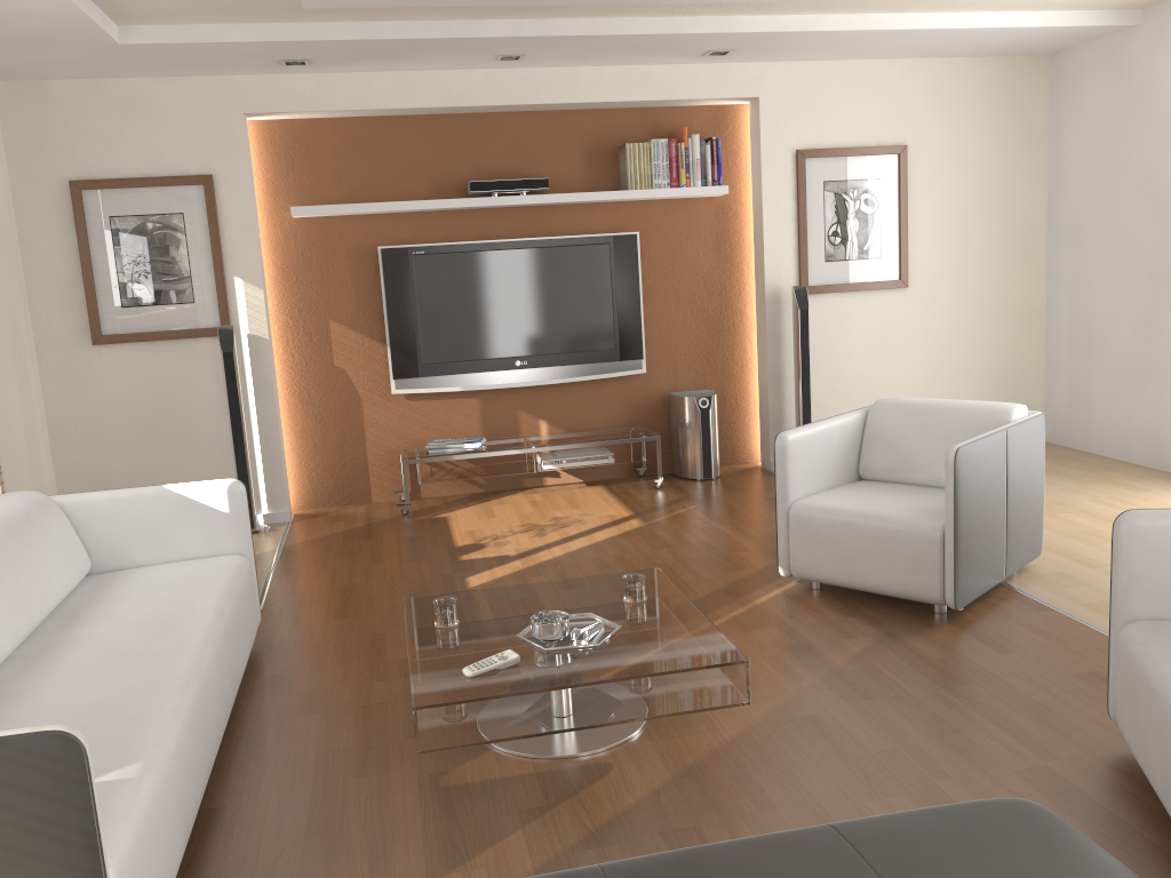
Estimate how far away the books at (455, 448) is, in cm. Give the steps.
Edges: (427, 450), (485, 447)
Actual size ≈ 34.7 cm
Size in the image = √((485 - 427)² + (450 - 447)²) = 58 px
Focal length ≈ 1010 px
Depth = focal length · actual size / size in the image = 1010 · 34.7 / 58 = 604.3 cm
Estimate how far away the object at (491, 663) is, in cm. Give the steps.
Edges: (463, 675), (519, 654)
Actual size ≈ 16.3 cm
Size in the image = √((519 - 463)² + (675 - 654)²) = 60 px
Depth = focal length · actual size / size in the image = 1010 · 16.3 / 60 = 274.4 cm
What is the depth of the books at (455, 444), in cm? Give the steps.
Edges: (424, 447), (485, 443)
Actual size ≈ 37.0 cm
Size in the image = √((485 - 424)² + (447 - 443)²) = 61 px
Depth = focal length · actual size / size in the image = 1010 · 37.0 / 61 = 612.6 cm
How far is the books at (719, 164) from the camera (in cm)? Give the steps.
Edges: (717, 137), (720, 186)
Actual size ≈ 30.0 cm
Size in the image = √((720 - 717)² + (186 - 137)²) = 49 px
Depth = focal length · actual size / size in the image = 1010 · 30.0 / 49 = 618.4 cm
